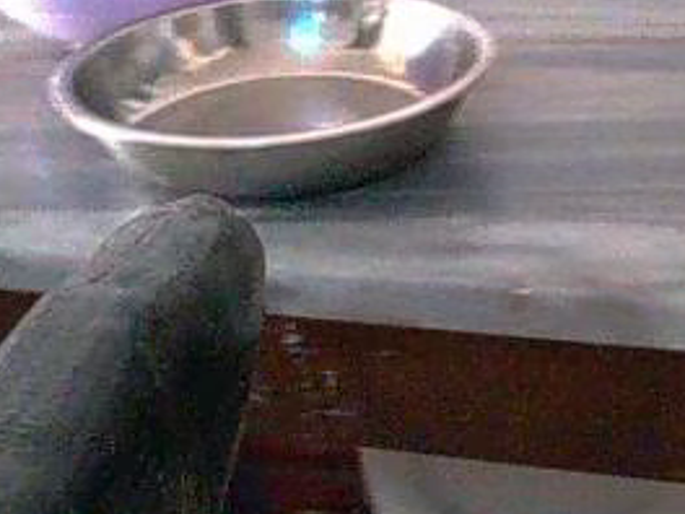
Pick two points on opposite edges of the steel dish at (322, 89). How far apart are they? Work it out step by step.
Actual size ≈ 12.9 cm
Opposite edges: (70, 126), (489, 66)
Size in pixels = √((489 - 70)² + (126 - 66)²) = 423 px
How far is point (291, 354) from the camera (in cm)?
30.7
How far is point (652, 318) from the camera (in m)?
0.28
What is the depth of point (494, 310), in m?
0.28
